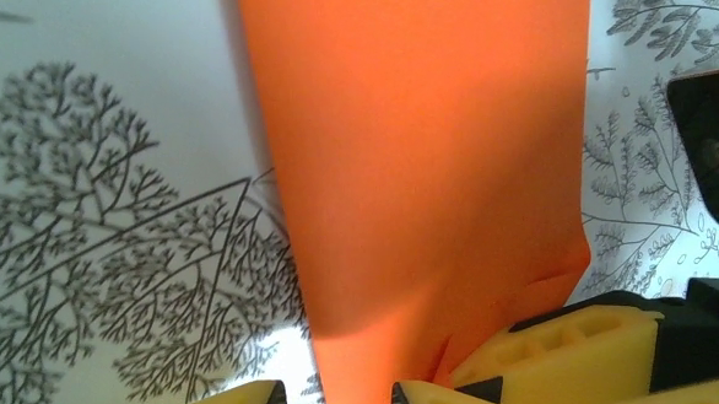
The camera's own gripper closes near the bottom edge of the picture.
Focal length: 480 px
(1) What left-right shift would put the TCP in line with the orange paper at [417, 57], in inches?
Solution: right by 0.6 in
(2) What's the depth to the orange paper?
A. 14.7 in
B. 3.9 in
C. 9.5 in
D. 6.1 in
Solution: B
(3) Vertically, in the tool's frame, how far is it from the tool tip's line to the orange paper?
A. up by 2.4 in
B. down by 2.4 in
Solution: A
